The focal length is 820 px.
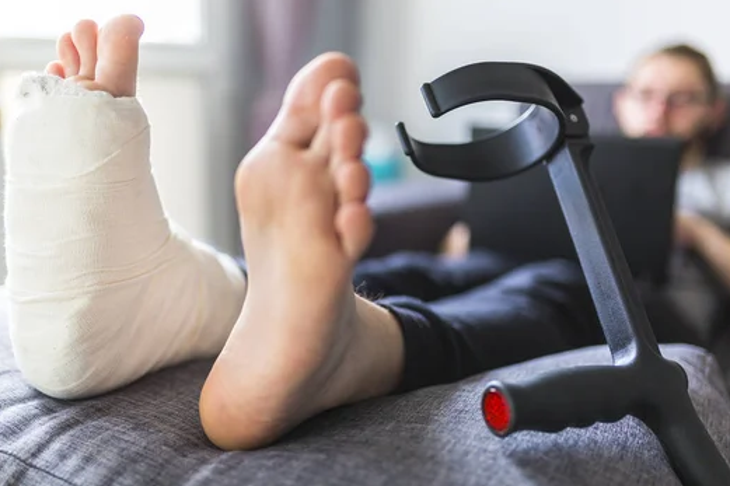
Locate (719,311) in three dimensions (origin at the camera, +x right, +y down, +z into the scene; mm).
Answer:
(581, 113, 1357)

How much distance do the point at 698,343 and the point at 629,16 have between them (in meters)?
1.20

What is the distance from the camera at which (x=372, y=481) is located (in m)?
0.50

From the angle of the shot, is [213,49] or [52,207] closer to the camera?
[52,207]

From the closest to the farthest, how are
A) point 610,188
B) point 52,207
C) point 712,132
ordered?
point 52,207, point 610,188, point 712,132

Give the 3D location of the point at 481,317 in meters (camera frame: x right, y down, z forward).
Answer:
(0.12, 0.08, 0.84)

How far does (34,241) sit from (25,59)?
1.38 metres

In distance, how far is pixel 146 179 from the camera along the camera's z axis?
2.26 feet

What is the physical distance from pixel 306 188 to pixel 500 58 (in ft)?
6.35

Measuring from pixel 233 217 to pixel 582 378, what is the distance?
1909mm

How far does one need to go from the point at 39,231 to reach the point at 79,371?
0.37 feet

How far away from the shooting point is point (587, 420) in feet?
1.78

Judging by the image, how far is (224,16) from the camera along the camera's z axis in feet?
7.36

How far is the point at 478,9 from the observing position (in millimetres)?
2388

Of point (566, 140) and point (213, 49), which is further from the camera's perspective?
point (213, 49)

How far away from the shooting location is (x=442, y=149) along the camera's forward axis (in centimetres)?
67

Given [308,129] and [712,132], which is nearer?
[308,129]

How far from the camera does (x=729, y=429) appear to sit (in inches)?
26.8

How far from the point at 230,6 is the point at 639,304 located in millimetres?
1843

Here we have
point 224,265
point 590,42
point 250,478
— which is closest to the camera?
point 250,478

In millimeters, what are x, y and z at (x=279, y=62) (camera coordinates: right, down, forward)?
(-236, -498, 2262)

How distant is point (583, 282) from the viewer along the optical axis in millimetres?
1076

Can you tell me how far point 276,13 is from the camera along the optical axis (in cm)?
223
